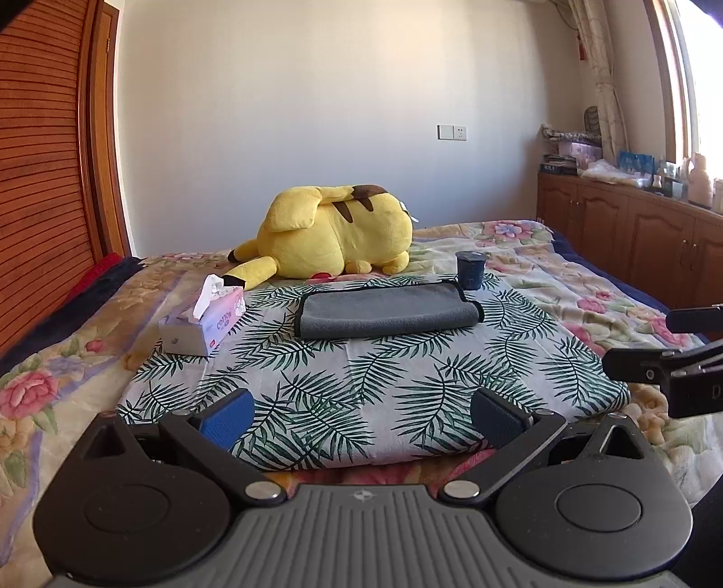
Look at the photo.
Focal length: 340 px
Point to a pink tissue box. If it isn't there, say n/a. column 204, row 324
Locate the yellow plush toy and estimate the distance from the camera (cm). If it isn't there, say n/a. column 335, row 238, 77.8 centimetres
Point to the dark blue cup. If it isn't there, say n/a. column 470, row 269
